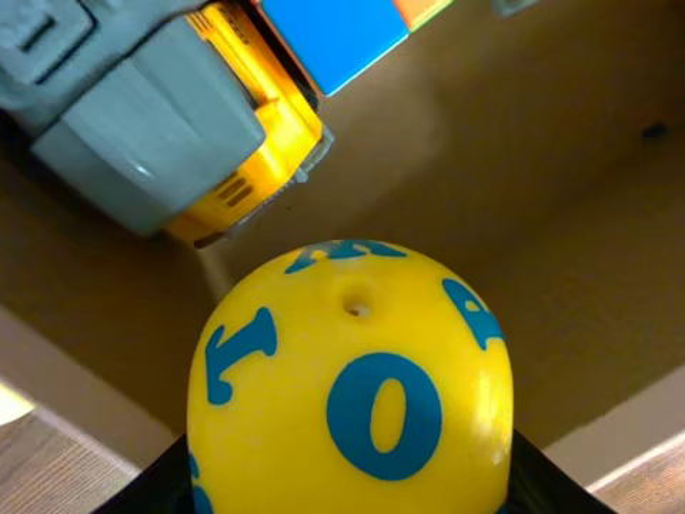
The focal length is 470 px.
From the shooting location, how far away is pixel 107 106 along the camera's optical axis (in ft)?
0.291

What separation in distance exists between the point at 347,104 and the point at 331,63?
52mm

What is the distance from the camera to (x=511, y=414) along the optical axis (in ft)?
0.223

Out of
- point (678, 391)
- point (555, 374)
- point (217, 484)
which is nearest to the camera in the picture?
point (217, 484)

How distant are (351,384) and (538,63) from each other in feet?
0.480

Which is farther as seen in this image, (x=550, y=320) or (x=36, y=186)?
(x=550, y=320)

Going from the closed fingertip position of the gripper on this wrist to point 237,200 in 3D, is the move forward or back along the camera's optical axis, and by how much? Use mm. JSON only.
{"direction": "forward", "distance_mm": 20}

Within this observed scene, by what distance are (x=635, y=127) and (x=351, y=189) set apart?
111 millimetres

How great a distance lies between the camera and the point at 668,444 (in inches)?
4.00

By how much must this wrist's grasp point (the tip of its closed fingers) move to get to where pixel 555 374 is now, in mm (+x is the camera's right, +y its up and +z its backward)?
(58, 1, -33)

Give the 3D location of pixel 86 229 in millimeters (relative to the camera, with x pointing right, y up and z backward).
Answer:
(-63, 7, -115)

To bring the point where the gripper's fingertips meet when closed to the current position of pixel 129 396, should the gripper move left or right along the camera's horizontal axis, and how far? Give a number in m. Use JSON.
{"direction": "left", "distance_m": 0.045}

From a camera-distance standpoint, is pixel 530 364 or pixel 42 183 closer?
pixel 42 183

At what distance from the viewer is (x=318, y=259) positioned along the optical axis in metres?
0.072

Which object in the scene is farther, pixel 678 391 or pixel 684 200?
pixel 684 200

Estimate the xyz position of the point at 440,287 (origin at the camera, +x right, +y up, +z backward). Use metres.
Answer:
(0.015, -0.005, -0.071)

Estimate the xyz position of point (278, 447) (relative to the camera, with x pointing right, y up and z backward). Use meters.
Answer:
(-0.008, -0.024, -0.059)

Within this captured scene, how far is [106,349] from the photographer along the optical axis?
0.098 metres

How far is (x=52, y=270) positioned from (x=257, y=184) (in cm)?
4.8

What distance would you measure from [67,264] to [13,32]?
0.151ft

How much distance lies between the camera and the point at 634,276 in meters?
0.137

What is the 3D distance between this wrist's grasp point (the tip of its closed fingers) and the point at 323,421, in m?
0.038

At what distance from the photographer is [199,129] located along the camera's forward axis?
95mm

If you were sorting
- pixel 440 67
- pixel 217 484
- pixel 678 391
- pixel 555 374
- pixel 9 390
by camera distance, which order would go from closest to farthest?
pixel 217 484, pixel 9 390, pixel 678 391, pixel 555 374, pixel 440 67

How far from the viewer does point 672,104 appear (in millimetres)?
168

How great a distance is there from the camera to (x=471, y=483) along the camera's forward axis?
6.2cm

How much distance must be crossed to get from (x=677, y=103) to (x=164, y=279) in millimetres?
189
